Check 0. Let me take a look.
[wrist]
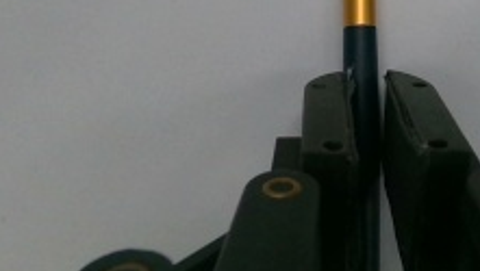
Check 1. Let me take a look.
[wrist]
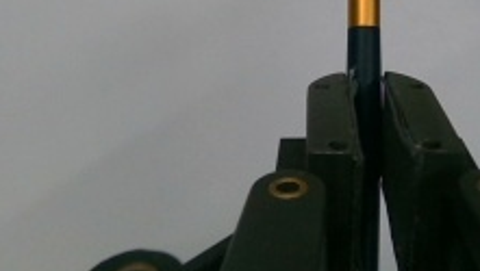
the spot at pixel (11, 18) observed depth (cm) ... 26.2
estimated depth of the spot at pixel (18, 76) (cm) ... 24.5
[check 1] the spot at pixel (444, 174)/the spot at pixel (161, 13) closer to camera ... spot at pixel (444, 174)
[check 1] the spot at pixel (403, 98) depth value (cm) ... 8.5
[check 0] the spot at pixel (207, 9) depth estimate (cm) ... 11.2
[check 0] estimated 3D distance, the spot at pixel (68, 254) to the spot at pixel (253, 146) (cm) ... 5.0
